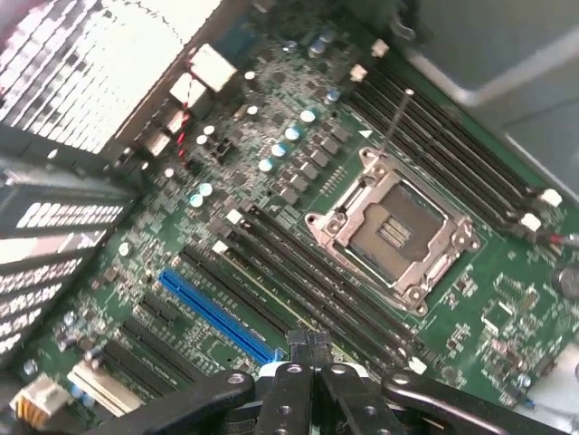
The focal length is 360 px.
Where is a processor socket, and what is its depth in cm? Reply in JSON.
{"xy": [391, 230], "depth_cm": 23.3}
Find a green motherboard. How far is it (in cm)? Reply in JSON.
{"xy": [493, 330], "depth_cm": 23.9}
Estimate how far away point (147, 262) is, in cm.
23.2
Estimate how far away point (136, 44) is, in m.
0.235
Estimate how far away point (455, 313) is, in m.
0.238
